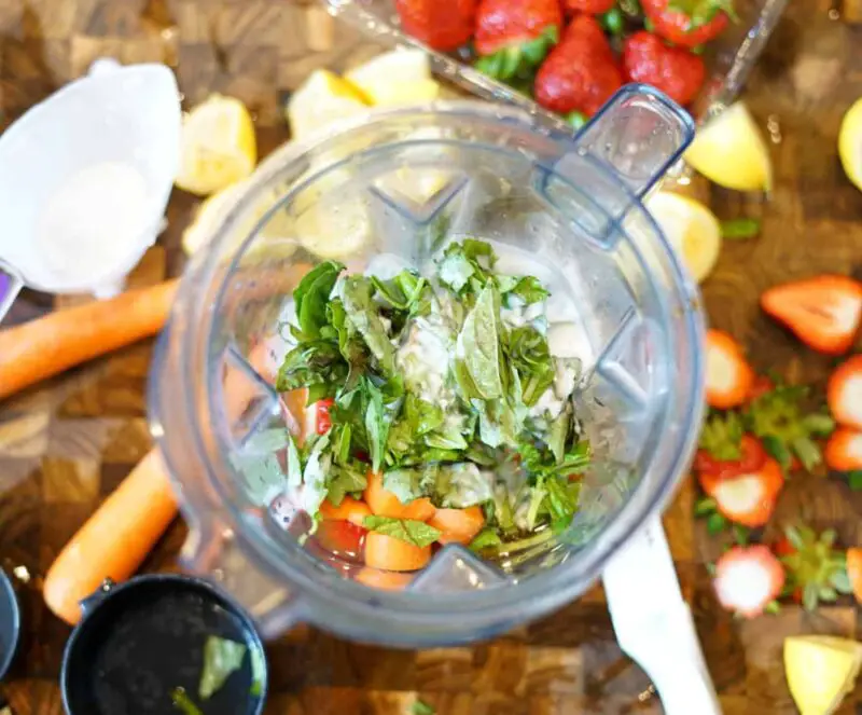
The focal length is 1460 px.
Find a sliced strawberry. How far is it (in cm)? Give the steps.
Location: (747, 494)
Opposite edges: (713, 498), (783, 485)
Size in pixels = √((783 - 713)² + (498 - 485)²) = 71 px
True size ≈ 3.0 cm
Depth = focal length × true size / size in pixels = 1460 × 3.0 / 71 = 61.7 cm
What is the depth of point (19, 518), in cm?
62.1
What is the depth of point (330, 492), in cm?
53.7
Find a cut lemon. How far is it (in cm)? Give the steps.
Location: (217, 146)
Opposite edges: (199, 195), (233, 98)
Size in pixels = √((233 - 199)² + (195 - 98)²) = 103 px
True size ≈ 4.4 cm
Depth = focal length × true size / size in pixels = 1460 × 4.4 / 103 = 62.4 cm
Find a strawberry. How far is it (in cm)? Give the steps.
Location: (579, 70)
Opposite edges: (560, 112), (598, 24)
Size in pixels = √((598 - 560)² + (112 - 24)²) = 96 px
True size ≈ 4.1 cm
Depth = focal length × true size / size in pixels = 1460 × 4.1 / 96 = 62.4 cm
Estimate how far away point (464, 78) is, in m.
0.65
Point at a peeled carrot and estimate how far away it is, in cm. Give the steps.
Location: (113, 537)
Opposite edges: (53, 610), (165, 470)
Size in pixels = √((165 - 53)² + (610 - 470)²) = 179 px
True size ≈ 7.5 cm
Depth = focal length × true size / size in pixels = 1460 × 7.5 / 179 = 61.2 cm
